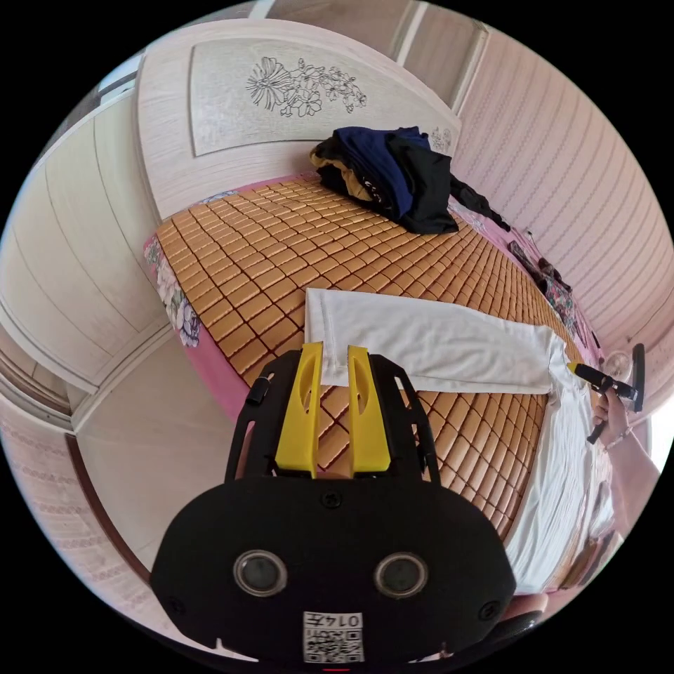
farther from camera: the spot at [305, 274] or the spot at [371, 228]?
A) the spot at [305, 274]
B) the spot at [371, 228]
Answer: B
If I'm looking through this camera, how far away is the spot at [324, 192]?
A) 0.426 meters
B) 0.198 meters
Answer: A
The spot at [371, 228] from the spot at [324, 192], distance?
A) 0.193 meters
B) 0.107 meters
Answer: A
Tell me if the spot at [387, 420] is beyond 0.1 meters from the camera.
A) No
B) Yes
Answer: A
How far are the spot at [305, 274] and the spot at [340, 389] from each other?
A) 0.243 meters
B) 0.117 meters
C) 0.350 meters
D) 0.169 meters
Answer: D
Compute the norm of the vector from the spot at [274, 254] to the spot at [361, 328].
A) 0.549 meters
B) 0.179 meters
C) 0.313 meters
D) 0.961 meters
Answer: B
